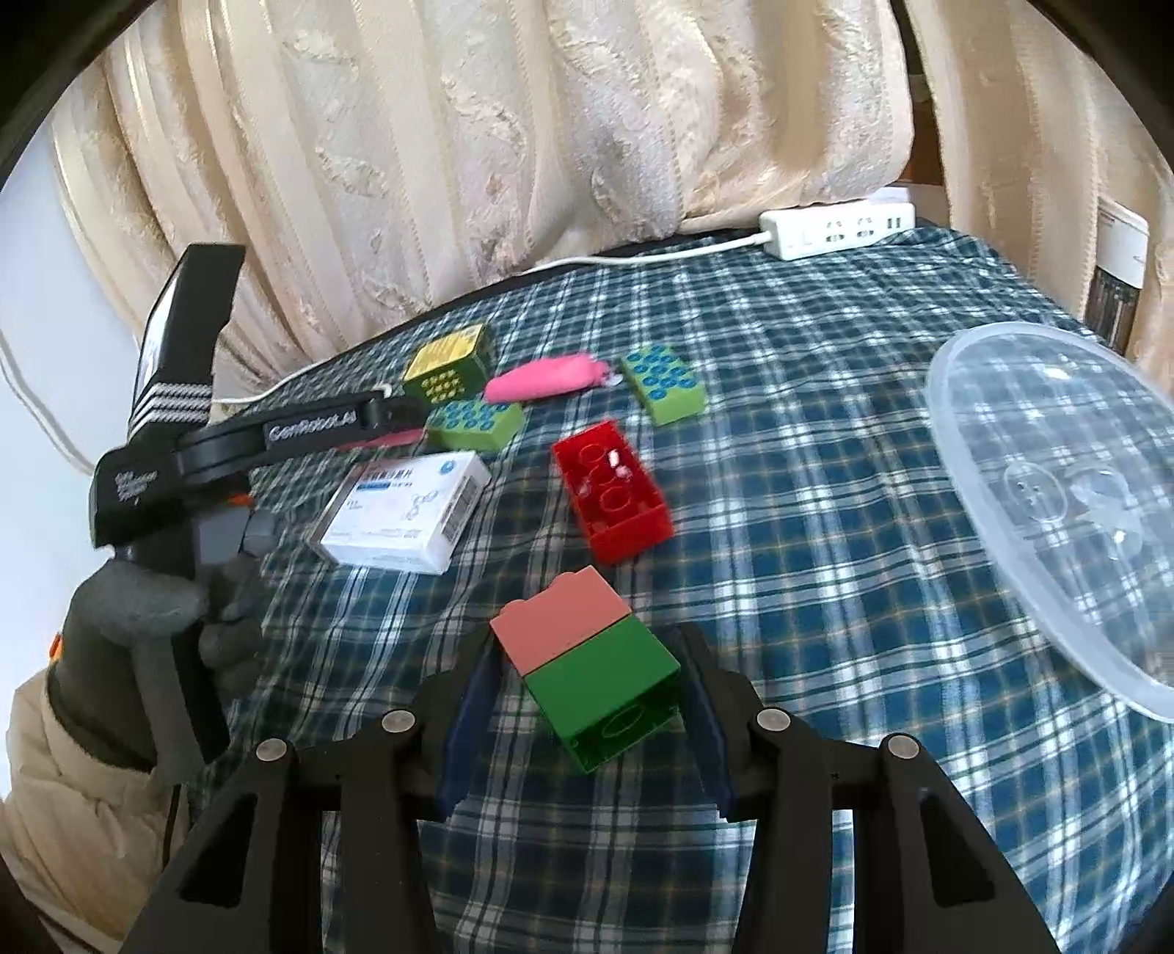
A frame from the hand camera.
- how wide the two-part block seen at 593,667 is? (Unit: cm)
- 3.0cm
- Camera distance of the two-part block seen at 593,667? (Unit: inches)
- 3.9in
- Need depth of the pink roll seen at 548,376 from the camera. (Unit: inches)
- 9.7in
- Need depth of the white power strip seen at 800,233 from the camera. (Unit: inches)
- 12.6in
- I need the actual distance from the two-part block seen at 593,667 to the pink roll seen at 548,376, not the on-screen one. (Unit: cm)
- 18.7cm
